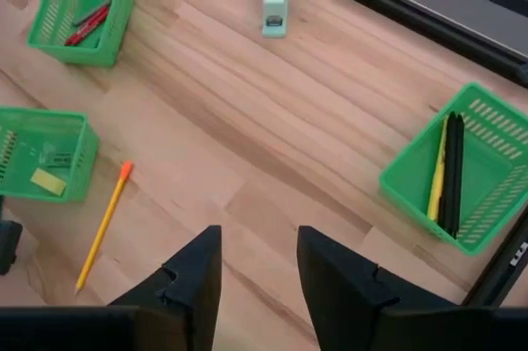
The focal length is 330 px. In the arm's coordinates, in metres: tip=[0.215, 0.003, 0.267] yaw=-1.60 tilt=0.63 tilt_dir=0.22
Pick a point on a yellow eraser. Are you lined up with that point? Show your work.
Yellow eraser: pixel (44, 180)
Spot straight below the gripper: (282, 258)
Error right in the picture ≈ -0.313 m
Error up in the picture ≈ 0.103 m
Picture right, in the arm's axes = (cos(yaw), sin(yaw)) = (cos(-1.60), sin(-1.60)) = (-0.029, -1.000)
Picture up, in the arm's axes = (-sin(yaw), cos(yaw)) = (1.000, -0.029)
Move = error right × picture right + error up × picture up = -0.313 × (-0.029, -1.000) + 0.103 × (1.000, -0.029) = (0.112, 0.310) m
Target = tip + move = (0.215, 0.003) + (0.112, 0.310) = (0.327, 0.313) m
Distance to move = √(0.112² + 0.310²) = 0.330 m
Lined up (within 0.02 m)? 0.330 ≥ 0.02, so no
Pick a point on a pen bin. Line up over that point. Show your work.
Pen bin: pixel (510, 143)
Spot straight below the gripper: (282, 258)
Error right in the picture ≈ 0.255 m
Error up in the picture ≈ 0.122 m
Picture right, in the arm's axes = (cos(yaw), sin(yaw)) = (cos(-1.60), sin(-1.60)) = (-0.029, -1.000)
Picture up, in the arm's axes = (-sin(yaw), cos(yaw)) = (1.000, -0.029)
Move = error right × picture right + error up × picture up = 0.255 × (-0.029, -1.000) + 0.122 × (1.000, -0.029) = (0.115, -0.259) m
Target = tip + move = (0.215, 0.003) + (0.115, -0.259) = (0.330, -0.256) m
Distance to move = √(0.115² + (-0.259)²) = 0.283 m
Lined up before the move (within 0.02 m)? 0.283 ≥ 0.02, so no
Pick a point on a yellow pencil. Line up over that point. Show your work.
Yellow pencil: pixel (126, 168)
Spot straight below the gripper: (282, 258)
Error right in the picture ≈ -0.198 m
Error up in the picture ≈ 0.115 m
Picture right, in the arm's axes = (cos(yaw), sin(yaw)) = (cos(-1.60), sin(-1.60)) = (-0.029, -1.000)
Picture up, in the arm's axes = (-sin(yaw), cos(yaw)) = (1.000, -0.029)
Move = error right × picture right + error up × picture up = -0.198 × (-0.029, -1.000) + 0.115 × (1.000, -0.029) = (0.121, 0.195) m
Target = tip + move = (0.215, 0.003) + (0.121, 0.195) = (0.336, 0.198) m
Distance to move = √(0.121² + 0.195²) = 0.229 m
Lined up before the move (within 0.02 m)? 0.229 ≥ 0.02, so no
